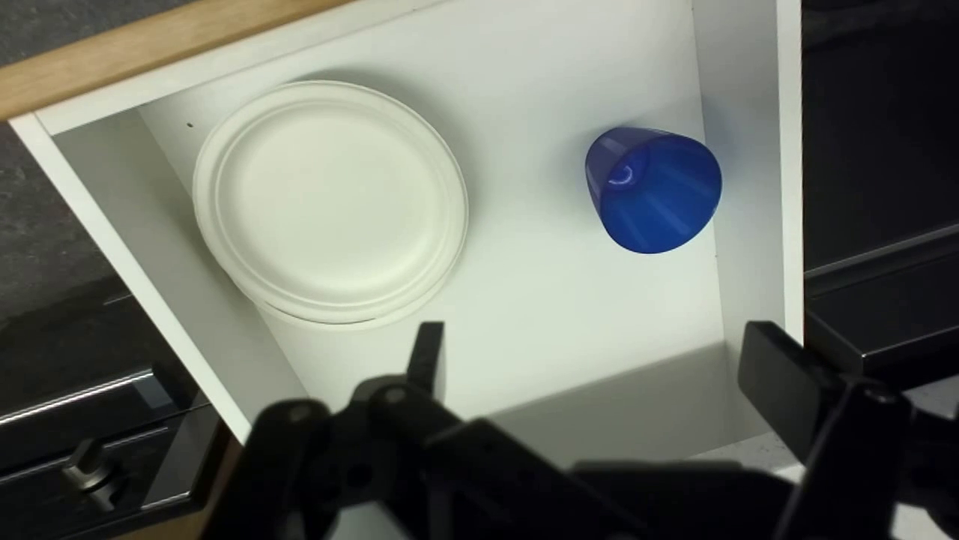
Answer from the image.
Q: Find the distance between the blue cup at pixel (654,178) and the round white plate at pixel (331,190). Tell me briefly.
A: Best guess: 21.3 centimetres.
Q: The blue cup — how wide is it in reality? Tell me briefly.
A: The blue cup: about 7.8 centimetres.
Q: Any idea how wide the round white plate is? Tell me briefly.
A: Probably around 17.9 centimetres.
